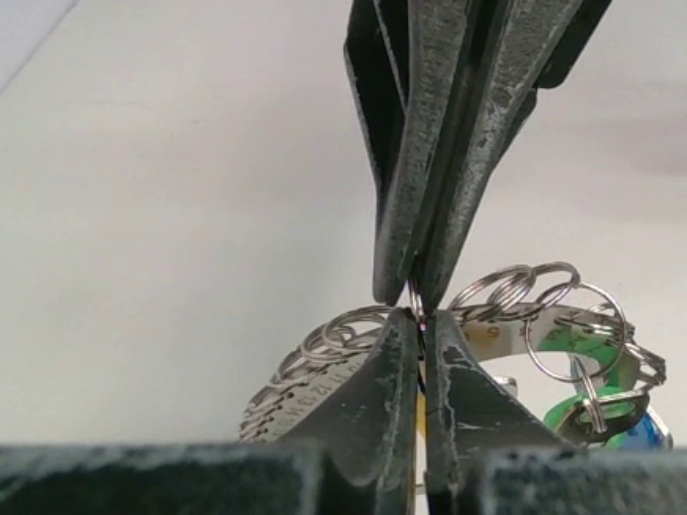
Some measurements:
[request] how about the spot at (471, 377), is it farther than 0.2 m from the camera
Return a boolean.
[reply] false
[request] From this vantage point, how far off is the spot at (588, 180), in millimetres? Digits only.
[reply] 465
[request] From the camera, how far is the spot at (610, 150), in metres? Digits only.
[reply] 0.475
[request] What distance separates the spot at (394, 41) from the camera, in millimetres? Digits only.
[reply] 145
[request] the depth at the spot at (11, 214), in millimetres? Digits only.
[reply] 631
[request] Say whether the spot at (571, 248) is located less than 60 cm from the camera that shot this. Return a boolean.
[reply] true
